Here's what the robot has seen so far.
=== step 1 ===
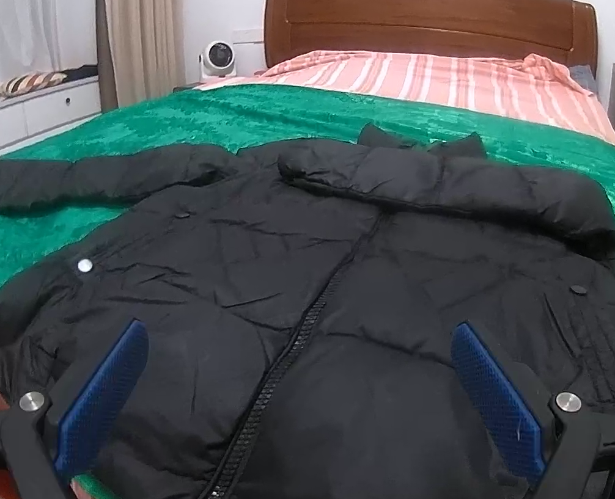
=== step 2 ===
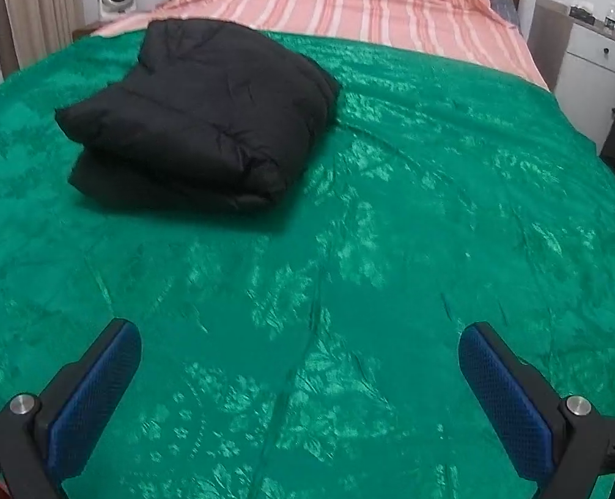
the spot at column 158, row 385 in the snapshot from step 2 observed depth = 26.7 cm
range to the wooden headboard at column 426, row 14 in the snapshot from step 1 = 165.0 cm
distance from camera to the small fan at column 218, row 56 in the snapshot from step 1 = 225.9 cm
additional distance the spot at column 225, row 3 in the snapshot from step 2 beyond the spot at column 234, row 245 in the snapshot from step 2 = 98.3 cm
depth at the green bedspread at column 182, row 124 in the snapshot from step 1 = 84.6 cm
